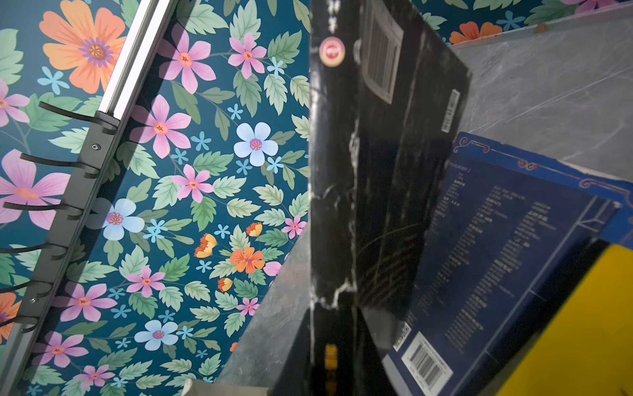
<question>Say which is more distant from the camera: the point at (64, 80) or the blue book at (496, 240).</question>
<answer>The point at (64, 80)</answer>
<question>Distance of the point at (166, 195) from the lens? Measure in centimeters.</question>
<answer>Roughly 43.8 cm</answer>
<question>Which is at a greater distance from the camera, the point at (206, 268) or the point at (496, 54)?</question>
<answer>The point at (206, 268)</answer>
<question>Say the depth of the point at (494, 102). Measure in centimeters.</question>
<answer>Roughly 26.1 cm</answer>
